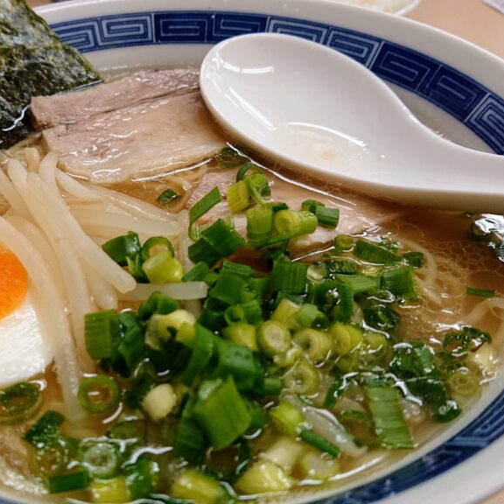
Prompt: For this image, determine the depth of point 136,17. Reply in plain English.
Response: In camera coordinates, point 136,17 has a depth of 24.8cm.

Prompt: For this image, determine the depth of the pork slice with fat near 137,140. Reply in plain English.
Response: In camera coordinates, the pork slice with fat near 137,140 has a depth of 23.2cm.

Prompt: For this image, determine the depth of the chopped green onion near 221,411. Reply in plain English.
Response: In camera coordinates, the chopped green onion near 221,411 has a depth of 14.2cm.

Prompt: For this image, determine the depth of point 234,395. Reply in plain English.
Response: In camera coordinates, point 234,395 has a depth of 14.4cm.

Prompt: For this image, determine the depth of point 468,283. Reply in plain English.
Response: In camera coordinates, point 468,283 has a depth of 19.0cm.

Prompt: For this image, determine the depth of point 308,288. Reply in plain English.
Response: In camera coordinates, point 308,288 has a depth of 17.4cm.

